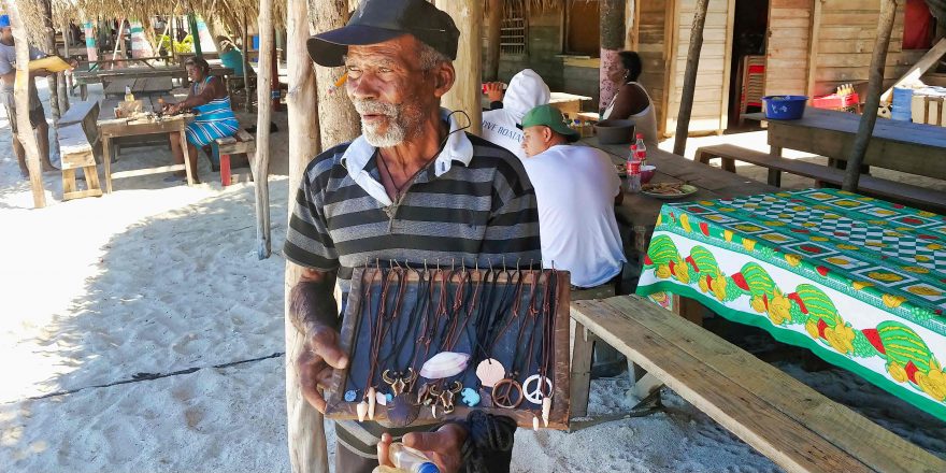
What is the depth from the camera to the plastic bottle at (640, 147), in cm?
467.6
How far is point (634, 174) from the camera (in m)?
4.46
